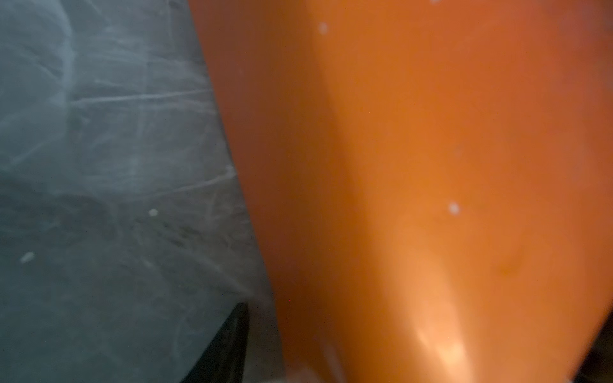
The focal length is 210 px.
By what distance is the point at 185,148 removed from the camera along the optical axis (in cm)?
9.5

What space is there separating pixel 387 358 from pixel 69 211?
0.114 meters

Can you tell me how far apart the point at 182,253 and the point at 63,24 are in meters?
0.095

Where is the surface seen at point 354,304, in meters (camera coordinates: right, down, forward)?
(0.014, 0.025, 0.052)

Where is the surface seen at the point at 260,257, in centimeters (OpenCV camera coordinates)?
(-1.7, 2.8, 10.3)

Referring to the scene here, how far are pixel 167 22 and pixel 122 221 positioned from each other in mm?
83

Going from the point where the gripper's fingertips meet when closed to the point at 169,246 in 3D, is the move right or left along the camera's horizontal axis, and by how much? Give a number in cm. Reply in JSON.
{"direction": "left", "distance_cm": 5.2}

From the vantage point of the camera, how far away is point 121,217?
8.5 cm

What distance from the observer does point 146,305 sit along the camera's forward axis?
0.283ft

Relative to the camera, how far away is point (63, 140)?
80mm

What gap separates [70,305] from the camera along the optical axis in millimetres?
78

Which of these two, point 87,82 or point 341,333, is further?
point 87,82

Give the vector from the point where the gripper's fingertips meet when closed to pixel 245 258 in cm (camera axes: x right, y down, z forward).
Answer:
(-2.3, -2.3, 0.7)

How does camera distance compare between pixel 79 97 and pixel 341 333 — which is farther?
pixel 79 97

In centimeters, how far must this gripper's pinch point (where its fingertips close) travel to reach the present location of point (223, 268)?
3.8

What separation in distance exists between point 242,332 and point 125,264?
0.175 ft

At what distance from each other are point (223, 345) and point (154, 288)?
0.041 metres

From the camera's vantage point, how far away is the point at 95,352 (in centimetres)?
8.0

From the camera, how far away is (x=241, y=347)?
6.8 cm

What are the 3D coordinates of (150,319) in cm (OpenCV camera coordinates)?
(-5.9, 4.8, 8.6)

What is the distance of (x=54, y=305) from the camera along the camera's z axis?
77mm

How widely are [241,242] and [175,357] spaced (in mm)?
50

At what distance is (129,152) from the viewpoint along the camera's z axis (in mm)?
87
